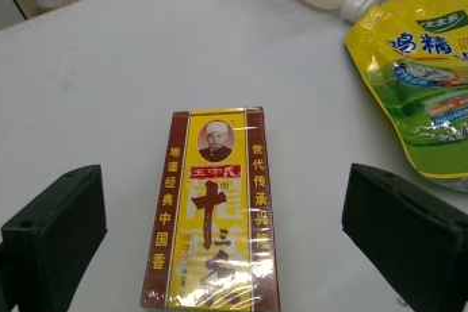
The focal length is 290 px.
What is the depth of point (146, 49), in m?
0.293
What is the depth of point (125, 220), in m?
0.179
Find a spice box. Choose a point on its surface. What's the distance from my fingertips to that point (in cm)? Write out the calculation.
Where the fingertips would meet: at (217, 181), depth: about 11.4 cm
Spice box: at (213, 218), depth: about 14.4 cm
Ahead = object depth - fingertip depth = 14.4 - 11.4 = 3.0 cm
Right of the fingertips: about 0.0 cm
Down from the fingertips: about 2.0 cm
Total distance = sqrt(ahead^2 + right^2 + down^2) = sqrt(3.0^2 + 0.0^2 + 2.0^2) = 3.6 cm
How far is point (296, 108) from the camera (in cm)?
21.2
